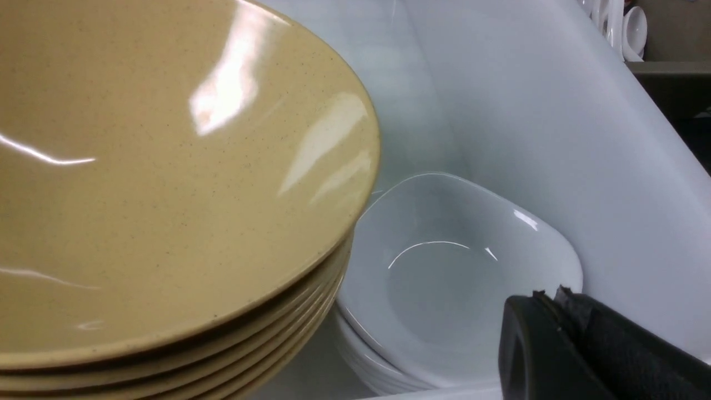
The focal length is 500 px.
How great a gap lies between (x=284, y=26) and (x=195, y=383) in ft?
0.611

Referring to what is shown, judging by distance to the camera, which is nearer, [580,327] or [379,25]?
[580,327]

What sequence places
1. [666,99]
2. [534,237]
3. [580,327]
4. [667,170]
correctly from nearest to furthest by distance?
[580,327]
[667,170]
[534,237]
[666,99]

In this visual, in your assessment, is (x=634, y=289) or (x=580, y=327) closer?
(x=580, y=327)

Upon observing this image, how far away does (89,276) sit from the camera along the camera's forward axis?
0.233m

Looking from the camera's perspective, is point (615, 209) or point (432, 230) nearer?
point (615, 209)

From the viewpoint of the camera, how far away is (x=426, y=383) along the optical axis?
253 mm

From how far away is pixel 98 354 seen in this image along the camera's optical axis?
0.131 metres

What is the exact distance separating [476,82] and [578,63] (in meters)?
0.117

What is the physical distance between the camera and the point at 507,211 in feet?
1.027

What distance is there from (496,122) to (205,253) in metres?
0.236

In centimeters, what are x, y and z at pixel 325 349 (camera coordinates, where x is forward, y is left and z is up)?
(30.2, 2.0, -8.6)

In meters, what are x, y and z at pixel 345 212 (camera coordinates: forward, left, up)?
(0.194, 0.005, -0.002)

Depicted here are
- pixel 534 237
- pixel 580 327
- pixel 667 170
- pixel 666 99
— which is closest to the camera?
pixel 580 327

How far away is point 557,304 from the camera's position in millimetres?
110

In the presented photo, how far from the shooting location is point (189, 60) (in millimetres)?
284

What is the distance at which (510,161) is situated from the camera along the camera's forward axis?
0.362 m

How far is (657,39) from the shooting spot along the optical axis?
0.510 meters

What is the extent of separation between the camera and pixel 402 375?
253mm

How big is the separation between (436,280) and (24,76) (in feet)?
0.837

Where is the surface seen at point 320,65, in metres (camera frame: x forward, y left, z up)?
(0.257, 0.019, 0.072)

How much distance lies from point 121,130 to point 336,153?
0.421ft

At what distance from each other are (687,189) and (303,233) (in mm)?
177
